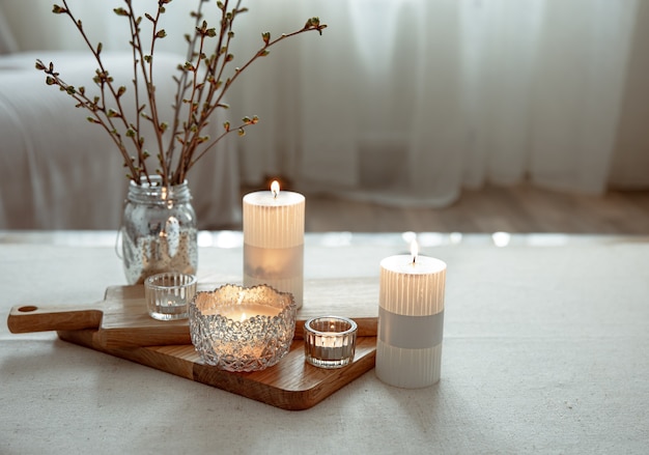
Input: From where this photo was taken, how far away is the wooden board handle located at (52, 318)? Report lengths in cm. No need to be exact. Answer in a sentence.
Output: The wooden board handle located at (52, 318) is at a depth of 155 centimetres.
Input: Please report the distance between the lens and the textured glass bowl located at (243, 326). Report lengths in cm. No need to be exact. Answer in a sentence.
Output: The textured glass bowl located at (243, 326) appears at a camera distance of 143 centimetres.
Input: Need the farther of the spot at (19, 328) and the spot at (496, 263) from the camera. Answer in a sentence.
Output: Measured from the camera, the farther of the spot at (19, 328) and the spot at (496, 263) is the spot at (496, 263).
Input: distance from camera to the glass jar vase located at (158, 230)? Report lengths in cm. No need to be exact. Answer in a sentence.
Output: The glass jar vase located at (158, 230) appears at a camera distance of 169 centimetres.
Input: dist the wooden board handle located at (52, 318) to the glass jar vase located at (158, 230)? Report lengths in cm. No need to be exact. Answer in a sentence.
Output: Measured in 3D, the distance from the wooden board handle located at (52, 318) to the glass jar vase located at (158, 230) is 20 centimetres.
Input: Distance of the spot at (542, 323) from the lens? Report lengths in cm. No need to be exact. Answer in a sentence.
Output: The spot at (542, 323) has a depth from the camera of 169 centimetres.
